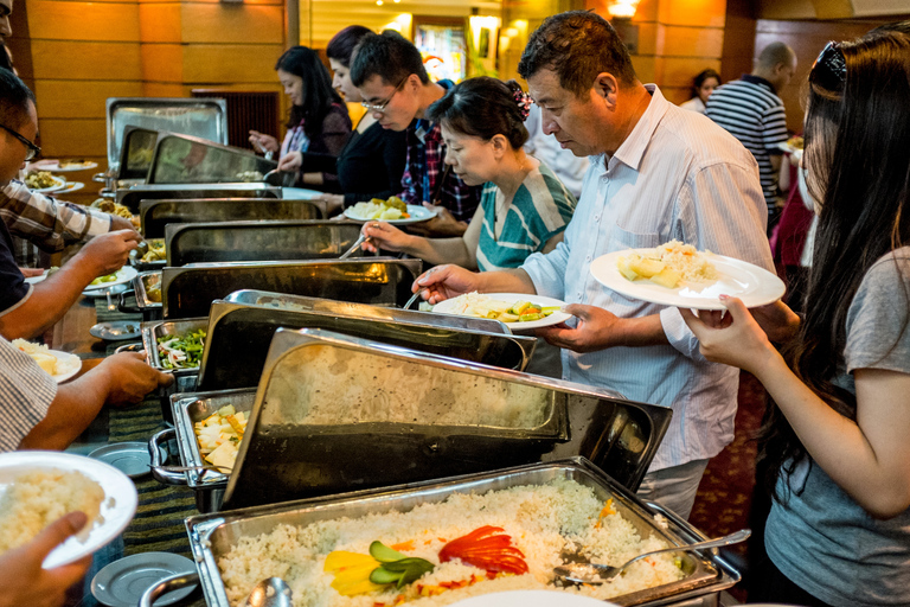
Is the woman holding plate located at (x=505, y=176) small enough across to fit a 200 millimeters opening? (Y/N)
N

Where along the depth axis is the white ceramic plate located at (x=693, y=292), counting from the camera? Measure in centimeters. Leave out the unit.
139.7

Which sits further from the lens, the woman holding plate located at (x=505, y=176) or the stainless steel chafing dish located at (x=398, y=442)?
woman holding plate

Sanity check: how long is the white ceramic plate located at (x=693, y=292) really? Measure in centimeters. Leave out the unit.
27.2

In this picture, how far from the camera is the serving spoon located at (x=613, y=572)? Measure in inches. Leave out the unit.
48.5

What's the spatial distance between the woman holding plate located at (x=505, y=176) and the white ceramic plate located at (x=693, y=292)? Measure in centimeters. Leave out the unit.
88.2

